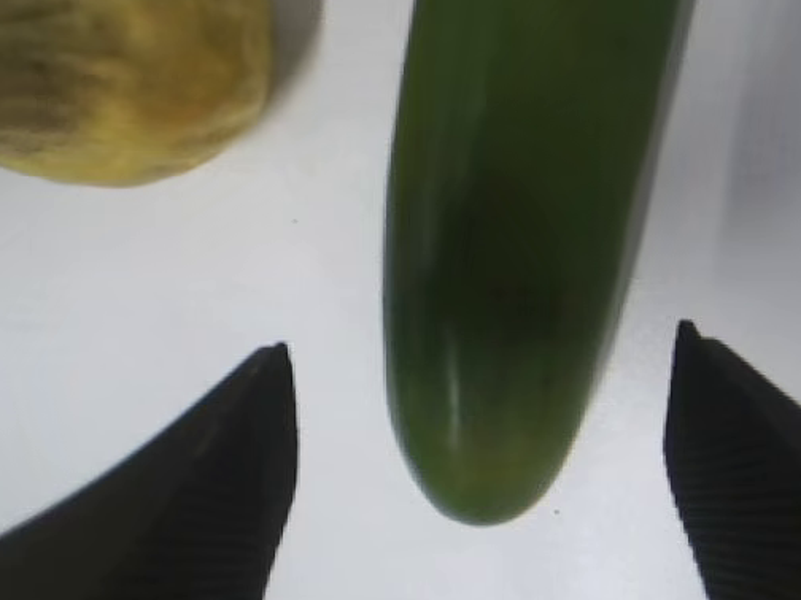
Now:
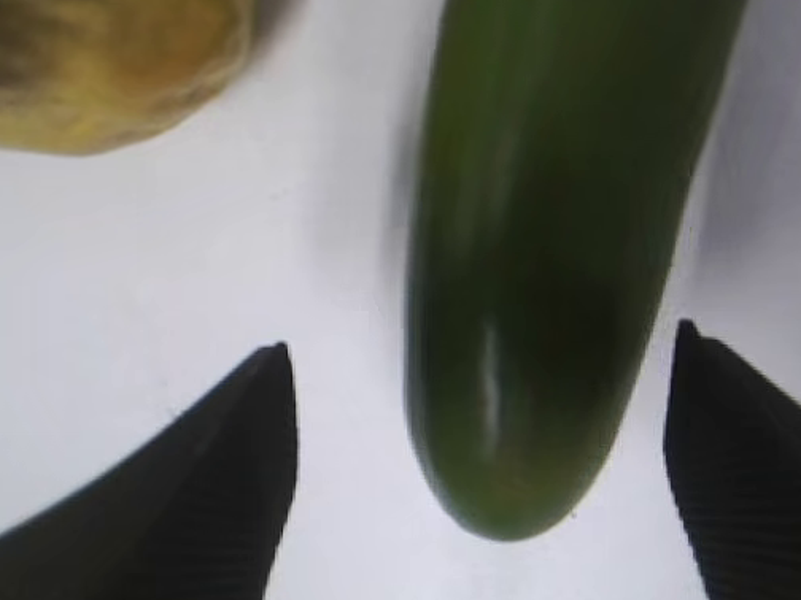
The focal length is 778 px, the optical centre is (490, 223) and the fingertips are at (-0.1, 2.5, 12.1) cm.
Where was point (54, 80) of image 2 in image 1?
[91, 123]
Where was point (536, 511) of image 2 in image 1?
[505, 498]
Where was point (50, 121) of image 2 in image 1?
[92, 157]
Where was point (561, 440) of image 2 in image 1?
[521, 432]
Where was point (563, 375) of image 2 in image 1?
[510, 369]
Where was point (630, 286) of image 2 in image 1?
[578, 289]
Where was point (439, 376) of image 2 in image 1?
[407, 374]
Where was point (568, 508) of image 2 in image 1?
[537, 496]
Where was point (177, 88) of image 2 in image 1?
[196, 128]
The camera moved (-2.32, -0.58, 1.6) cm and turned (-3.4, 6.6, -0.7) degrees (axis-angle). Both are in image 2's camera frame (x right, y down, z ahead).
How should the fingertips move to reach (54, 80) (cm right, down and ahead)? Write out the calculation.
Match in image 1: (91, 123)
Lens distortion: small
With the camera's turn undone = (91, 123) rotated by (3.4, -6.6, 0.7) degrees = (-33, 61)
Parallax in x = -33 - 54 = -87 px
Pixels from centre = -33 - 490 = -523 px
Depth = (focal length * move right - pixels from centre * move ahead) / parallax = (778 * (-2.32) - (-523) * 1.6) / (-87) = (-1804.96 - (-836.8)) / (-87) = -968.16 / (-87) = 11.1 cm
Right of the camera = (x - centre x) * depth / focal length = (54 - 490) * 11.1 / 778 = -6.2 cm
Down from the camera = (y - centre y) * depth / focal length = (80 - 223) * 11.1 / 778 = -2.0 cm
From the fingertips = (right, down, depth) - fingertips = (-6.2, -2.0, 11.1) - (-0.1, 2.5, 12.1) = (-6.1, -4.5, -1.0) cm
Is that point where the fingertips would close? no
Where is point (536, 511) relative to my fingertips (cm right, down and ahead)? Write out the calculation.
Match in image 1: (505, 498)
Lens distortion: small
With the camera's turn undone = (505, 498) rotated by (3.4, -6.6, 0.7) degrees = (413, 448)
Parallax in x = 413 - 536 = -123 px
Pixels from centre = 413 - 490 = -77 px
Depth = (focal length * move right - pixels from centre * move ahead) / parallax = (778 * (-2.32) - (-77) * 1.6) / (-123) = (-1804.96 - (-123.2)) / (-123) = -1681.76 / (-123) = 13.7 cm
Right of the camera = (x - centre x) * depth / focal length = (536 - 490) * 13.7 / 778 = 0.8 cm
Down from the camera = (y - centre y) * depth / focal length = (511 - 223) * 13.7 / 778 = 5.1 cm
From the fingertips = (right, down, depth) - fingertips = (0.8, 5.1, 13.7) - (-0.1, 2.5, 12.1) = (0.9, 2.6, 1.6) cm
Is that point where the fingertips would close? no
